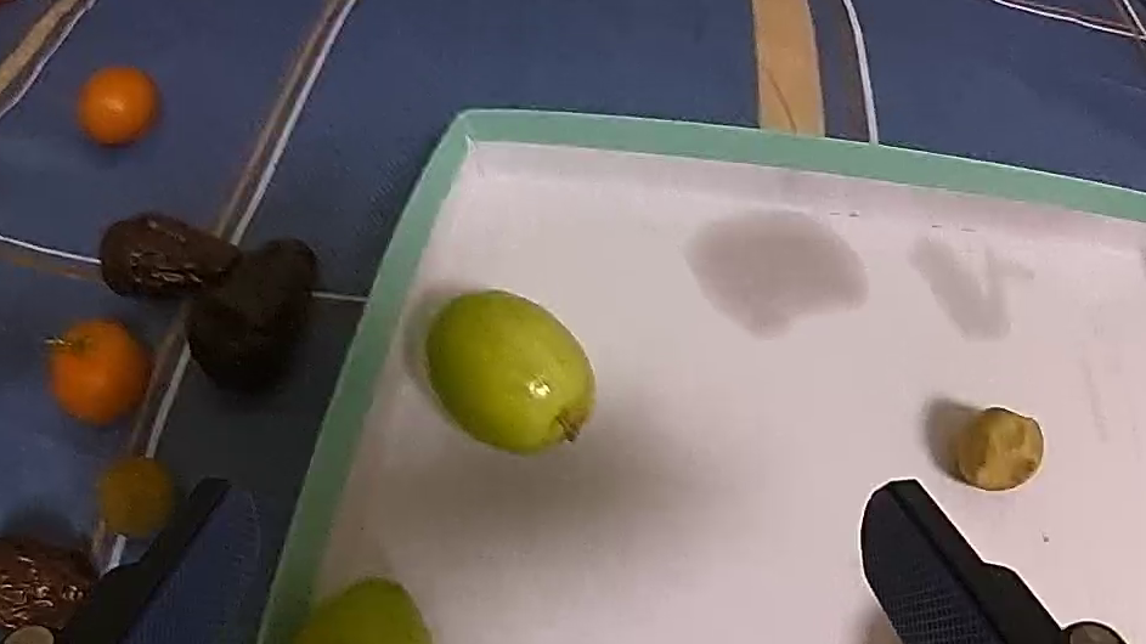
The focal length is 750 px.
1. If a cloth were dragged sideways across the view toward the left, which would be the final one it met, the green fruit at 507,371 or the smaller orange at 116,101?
the smaller orange
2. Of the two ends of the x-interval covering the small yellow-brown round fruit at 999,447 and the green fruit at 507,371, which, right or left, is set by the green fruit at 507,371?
left
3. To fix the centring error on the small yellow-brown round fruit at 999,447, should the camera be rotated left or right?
right
